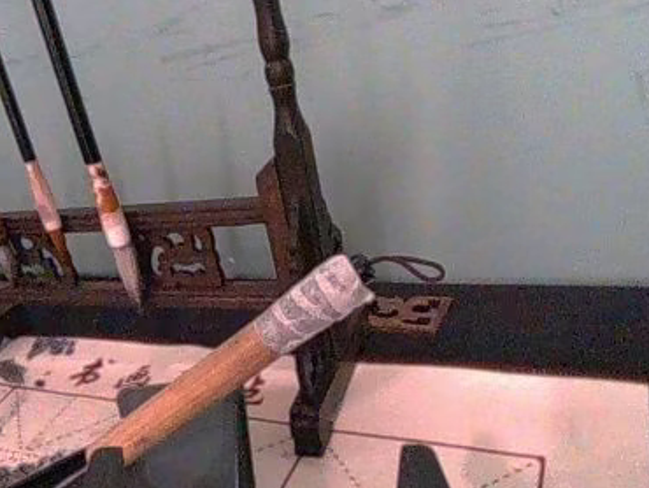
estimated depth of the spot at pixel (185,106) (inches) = 17.4
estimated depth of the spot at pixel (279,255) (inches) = 12.4
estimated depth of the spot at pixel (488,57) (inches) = 14.6
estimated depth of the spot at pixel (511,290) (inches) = 16.2
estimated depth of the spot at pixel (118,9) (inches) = 16.7
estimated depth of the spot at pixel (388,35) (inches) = 15.0
